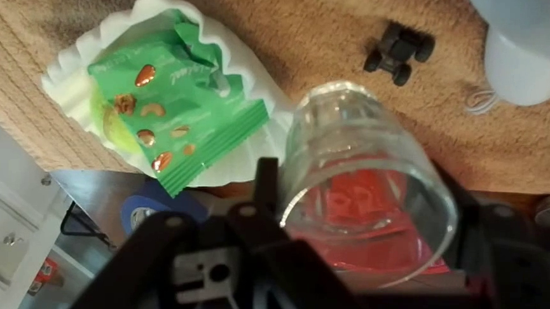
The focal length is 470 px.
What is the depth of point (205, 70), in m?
0.255
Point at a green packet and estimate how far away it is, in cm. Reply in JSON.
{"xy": [186, 111], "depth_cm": 26.4}
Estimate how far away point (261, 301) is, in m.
0.104
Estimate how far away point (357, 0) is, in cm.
24.0
